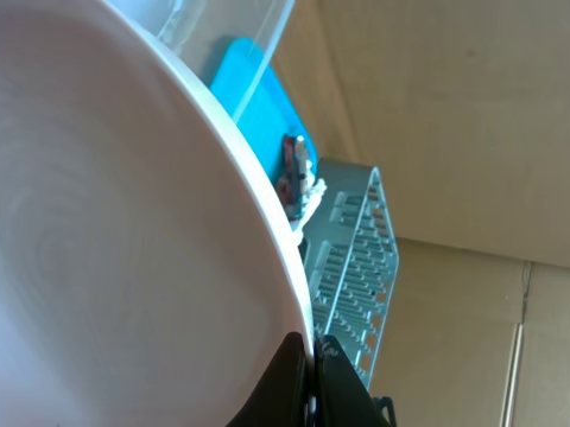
Along the camera's viewing axis, the point at x=334, y=145 is 759 mm out.
Measured from the camera, the point at x=201, y=358 is 130 mm away.
In this image, the depth of the point at x=185, y=323 is roughly 129 mm.
From the camera's viewpoint, the closer of the point at x=447, y=42 and the point at x=542, y=250 is the point at x=447, y=42.
Given the point at x=399, y=389 and the point at x=130, y=352, the farther one from the lens is the point at x=399, y=389.
